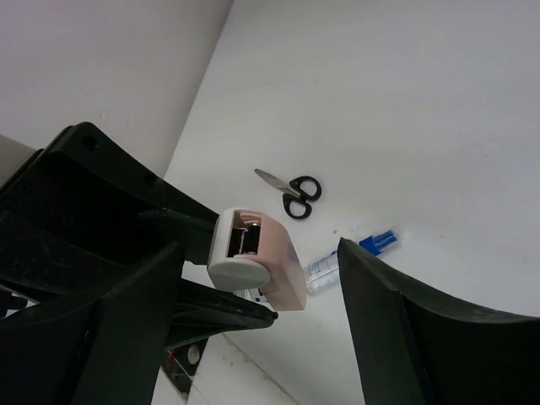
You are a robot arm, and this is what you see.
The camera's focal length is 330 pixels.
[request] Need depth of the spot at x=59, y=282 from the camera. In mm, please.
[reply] 132 mm or so.
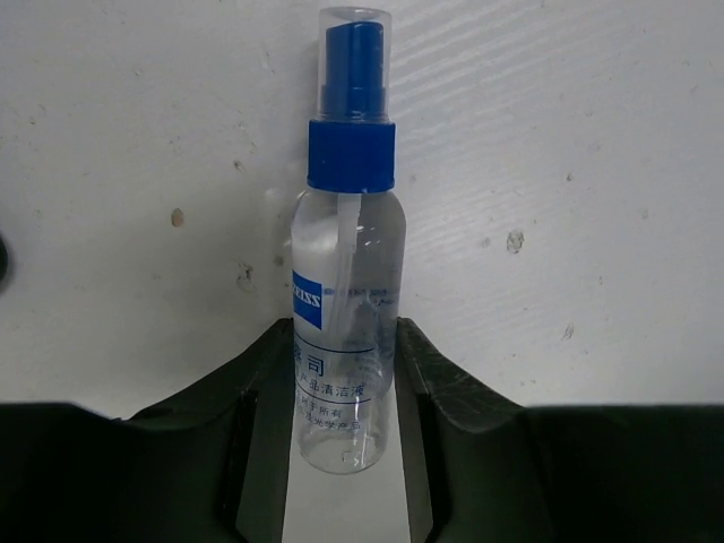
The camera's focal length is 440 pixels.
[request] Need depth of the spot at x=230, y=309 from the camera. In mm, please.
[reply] 146 mm or so.
